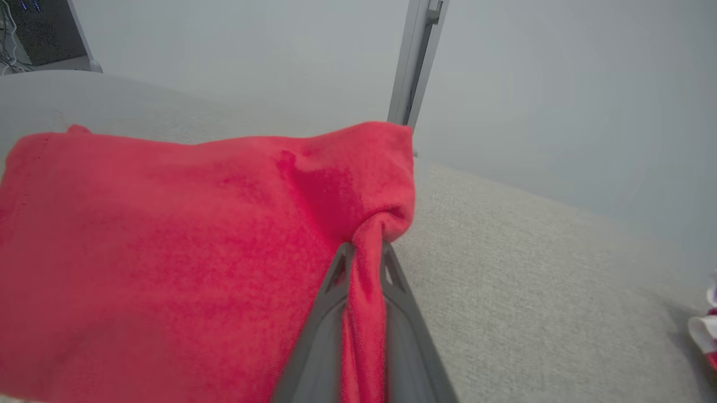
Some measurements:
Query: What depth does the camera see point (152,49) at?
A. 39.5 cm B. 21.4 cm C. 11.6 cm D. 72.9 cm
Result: D. 72.9 cm
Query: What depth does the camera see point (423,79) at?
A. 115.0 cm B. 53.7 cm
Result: B. 53.7 cm
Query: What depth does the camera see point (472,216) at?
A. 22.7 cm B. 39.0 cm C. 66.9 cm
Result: A. 22.7 cm
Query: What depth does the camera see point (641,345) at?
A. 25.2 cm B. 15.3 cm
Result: B. 15.3 cm
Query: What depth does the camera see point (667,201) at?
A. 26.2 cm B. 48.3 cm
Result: B. 48.3 cm
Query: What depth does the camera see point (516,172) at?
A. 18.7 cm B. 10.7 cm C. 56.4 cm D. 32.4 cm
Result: C. 56.4 cm
